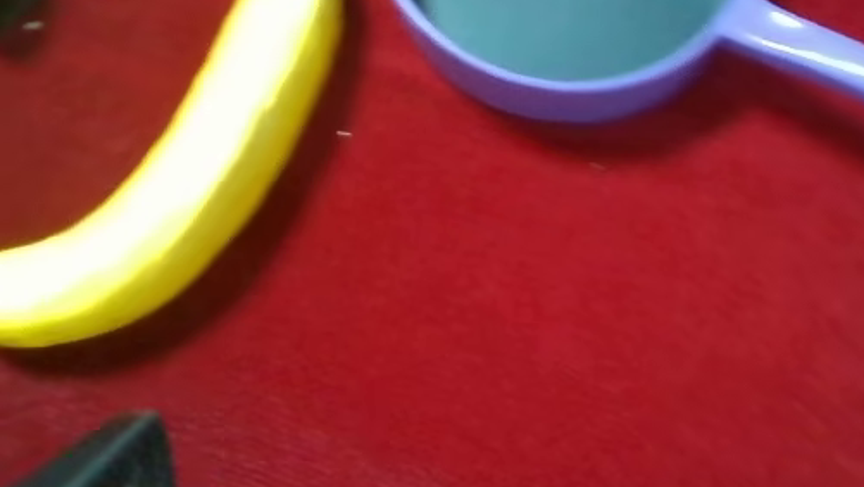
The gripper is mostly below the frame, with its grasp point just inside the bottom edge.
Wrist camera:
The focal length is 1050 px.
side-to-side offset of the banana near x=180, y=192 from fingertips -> Left: 11.7 cm
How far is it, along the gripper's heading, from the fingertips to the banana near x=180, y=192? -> 23.2 cm
